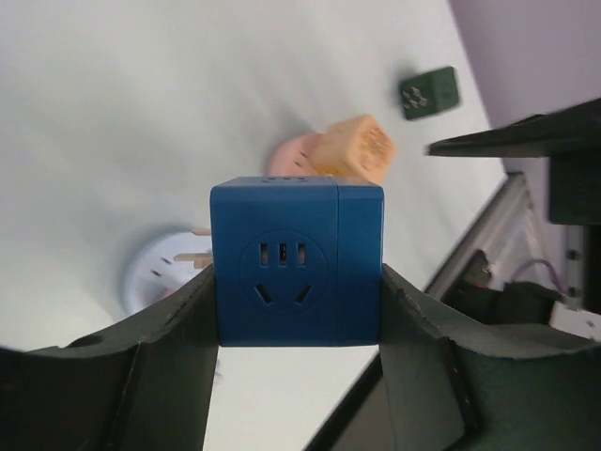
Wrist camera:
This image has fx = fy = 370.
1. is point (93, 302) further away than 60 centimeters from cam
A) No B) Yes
A
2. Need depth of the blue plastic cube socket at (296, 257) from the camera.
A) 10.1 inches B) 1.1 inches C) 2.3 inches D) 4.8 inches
D
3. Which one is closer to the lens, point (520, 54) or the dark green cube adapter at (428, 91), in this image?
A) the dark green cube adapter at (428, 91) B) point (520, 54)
A
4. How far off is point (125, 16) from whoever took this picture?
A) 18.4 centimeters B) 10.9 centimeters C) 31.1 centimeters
C
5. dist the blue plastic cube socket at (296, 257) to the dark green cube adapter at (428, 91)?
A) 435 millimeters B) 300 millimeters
A
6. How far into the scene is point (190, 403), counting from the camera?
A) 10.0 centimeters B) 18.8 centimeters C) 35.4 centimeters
A
